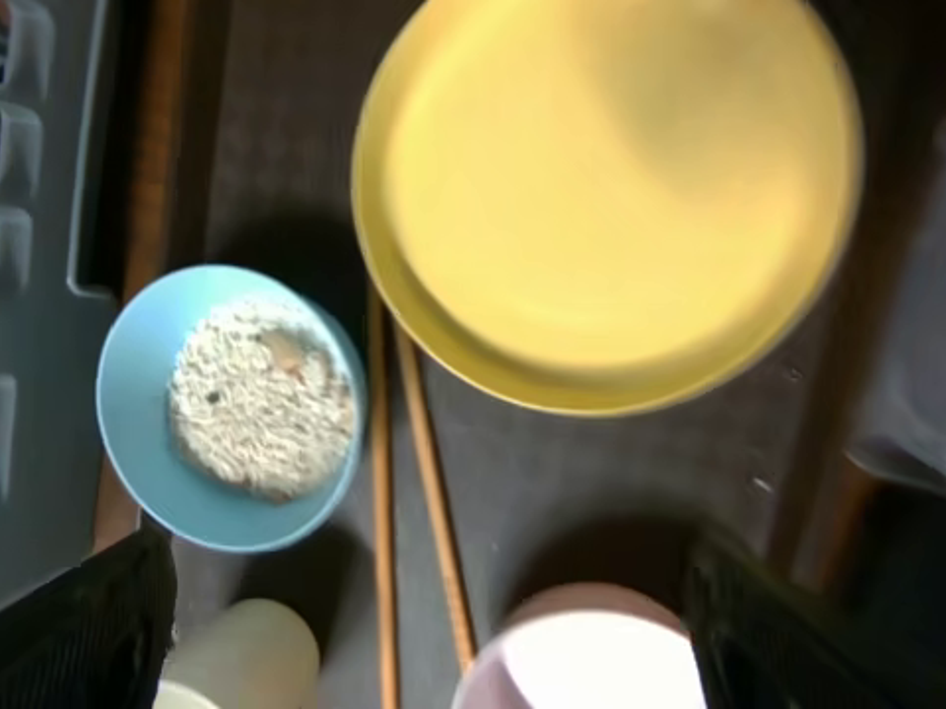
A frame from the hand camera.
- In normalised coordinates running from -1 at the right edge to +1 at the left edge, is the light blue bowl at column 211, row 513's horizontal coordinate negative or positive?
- positive
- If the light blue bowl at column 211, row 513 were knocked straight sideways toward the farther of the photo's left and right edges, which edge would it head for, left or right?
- right
